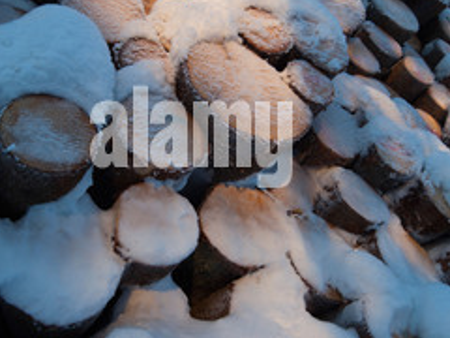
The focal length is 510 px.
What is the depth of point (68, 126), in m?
1.014
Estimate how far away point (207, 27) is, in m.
1.415
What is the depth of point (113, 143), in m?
1.160
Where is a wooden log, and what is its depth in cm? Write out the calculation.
Location: (246, 89)
Opposite edges: (199, 44), (270, 149)
Size in pixels = √((270 − 199)² + (149 − 44)²) = 127 px
Real size ≈ 33.0 cm
Depth = focal length × real size ÷ size in pixels = 510 × 33.0 ÷ 127 = 132.5 cm
